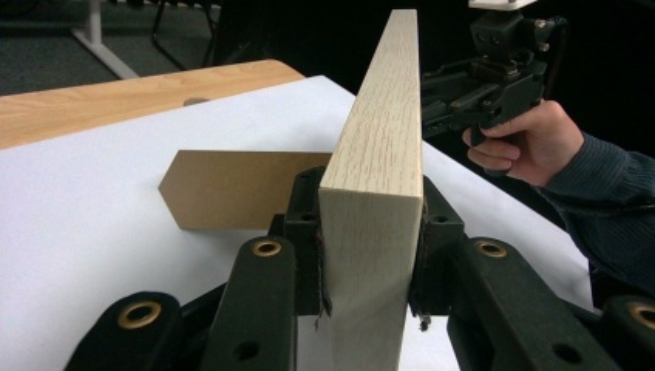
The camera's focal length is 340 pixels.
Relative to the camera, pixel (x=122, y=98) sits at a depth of 38.4 cm.
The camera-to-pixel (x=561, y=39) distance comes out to 26.6 cm.
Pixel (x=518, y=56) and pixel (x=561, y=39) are 3.3 cm apart.
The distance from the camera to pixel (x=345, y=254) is 7.9 cm.
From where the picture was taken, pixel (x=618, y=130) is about 88.1 cm away.
